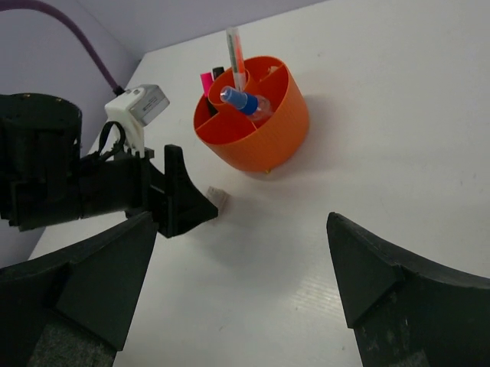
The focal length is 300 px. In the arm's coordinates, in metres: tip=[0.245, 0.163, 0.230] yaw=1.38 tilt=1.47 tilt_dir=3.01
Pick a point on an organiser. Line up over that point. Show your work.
Organiser: at (249, 148)
Spot straight below the gripper: (355, 300)
Gap right in the image: about -0.077 m
Gap up in the image: about 0.173 m
Image right, in the arm's axes = (cos(yaw), sin(yaw)) = (cos(1.38), sin(1.38)) = (0.190, 0.982)
Image up, in the arm's axes = (-sin(yaw), cos(yaw)) = (-0.982, 0.190)
Move = gap right * image right + gap up * image up = -0.077 * (0.190, 0.982) + 0.173 * (-0.982, 0.190) = (-0.185, -0.043) m
Target = tip + move = (0.245, 0.163) + (-0.185, -0.043) = (0.060, 0.120) m
Length of the move = sqrt((-0.185)^2 + (-0.043)^2) = 0.190 m
Lined up before moving (within 0.02 m)? 0.190 >= 0.02, so no
